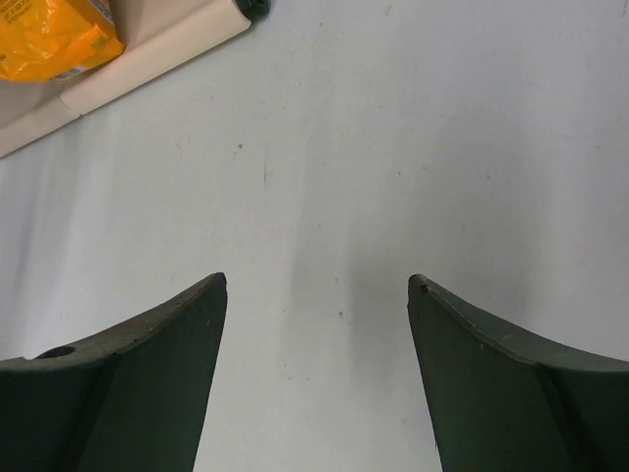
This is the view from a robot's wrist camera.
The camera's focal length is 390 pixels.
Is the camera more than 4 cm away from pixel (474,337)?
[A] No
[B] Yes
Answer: B
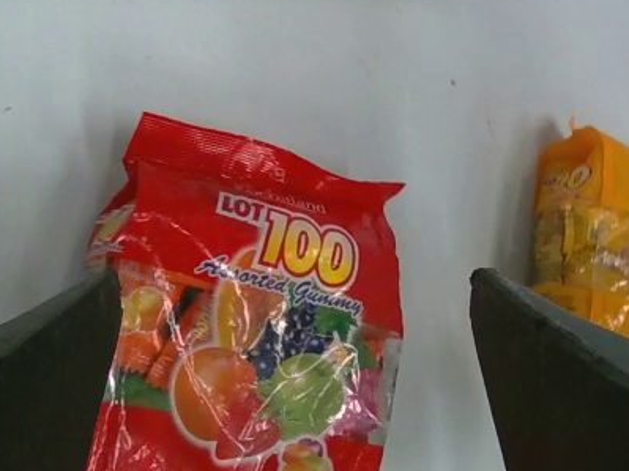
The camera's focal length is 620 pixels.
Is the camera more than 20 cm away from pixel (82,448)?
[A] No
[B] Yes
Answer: A
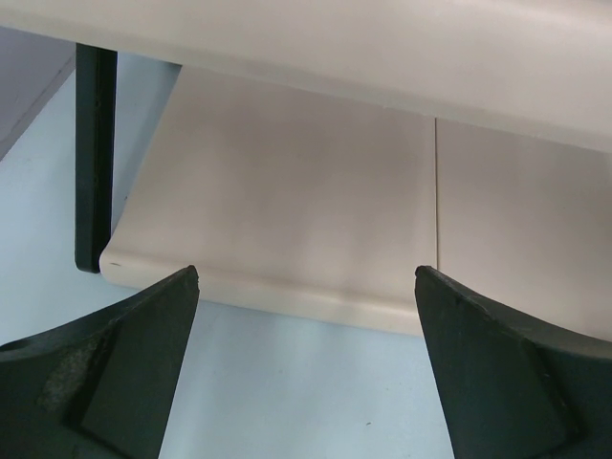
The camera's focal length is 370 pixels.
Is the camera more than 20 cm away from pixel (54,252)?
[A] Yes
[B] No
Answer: A
